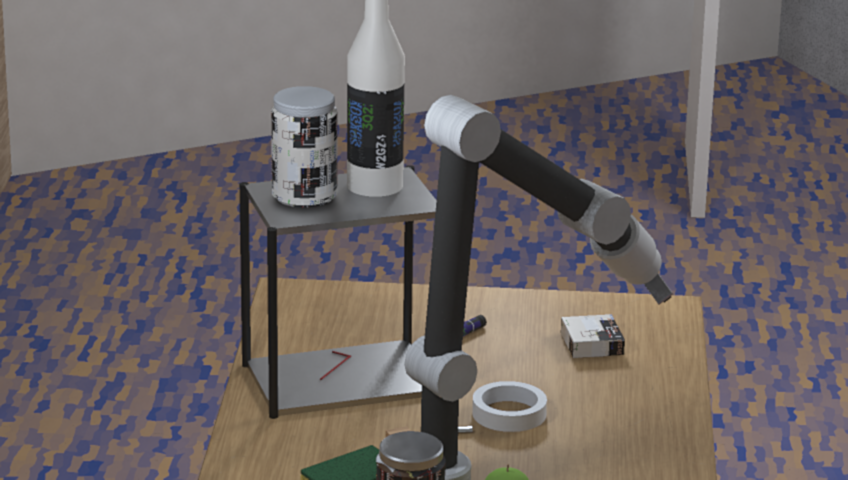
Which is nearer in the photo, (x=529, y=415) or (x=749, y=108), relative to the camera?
(x=529, y=415)

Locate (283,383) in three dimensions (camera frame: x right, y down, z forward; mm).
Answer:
(-193, 197, 3366)

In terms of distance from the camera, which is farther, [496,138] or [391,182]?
[391,182]

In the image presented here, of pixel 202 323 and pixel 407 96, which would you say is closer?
pixel 202 323

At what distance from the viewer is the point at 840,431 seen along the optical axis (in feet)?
15.801

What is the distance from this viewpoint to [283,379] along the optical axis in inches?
132.95

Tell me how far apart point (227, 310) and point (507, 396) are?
1994 millimetres

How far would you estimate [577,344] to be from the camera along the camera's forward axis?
3.465 meters

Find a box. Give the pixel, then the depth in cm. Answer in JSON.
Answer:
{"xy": [592, 336], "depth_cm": 348.0}

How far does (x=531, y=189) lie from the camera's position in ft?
9.862

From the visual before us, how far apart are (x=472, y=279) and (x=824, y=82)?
161.9cm

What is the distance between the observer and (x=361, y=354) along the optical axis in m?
3.451

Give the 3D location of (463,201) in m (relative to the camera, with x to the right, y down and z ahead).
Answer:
(0.048, -0.046, 2.965)

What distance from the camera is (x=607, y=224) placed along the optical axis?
3.047 m

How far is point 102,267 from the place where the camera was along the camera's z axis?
17.908 feet

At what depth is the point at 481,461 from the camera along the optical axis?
10.486 ft

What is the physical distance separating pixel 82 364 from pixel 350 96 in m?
1.923

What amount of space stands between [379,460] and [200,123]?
323.0 centimetres
